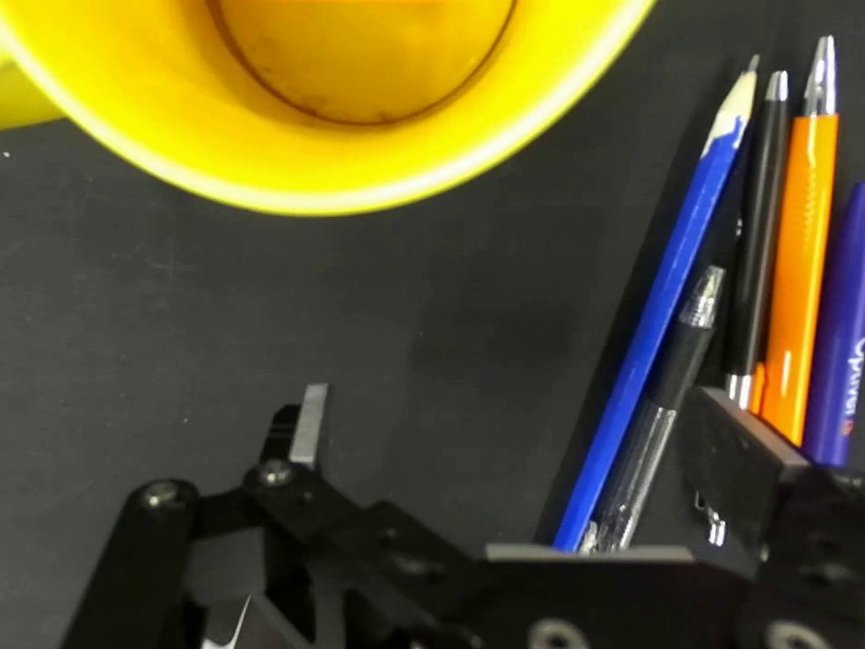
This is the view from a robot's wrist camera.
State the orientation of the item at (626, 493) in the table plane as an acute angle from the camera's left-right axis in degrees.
76 deg.
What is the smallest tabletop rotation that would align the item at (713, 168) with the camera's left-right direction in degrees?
76 deg.
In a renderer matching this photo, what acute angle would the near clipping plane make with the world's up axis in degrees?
69 deg.
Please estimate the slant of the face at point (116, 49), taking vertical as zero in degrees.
2 deg.
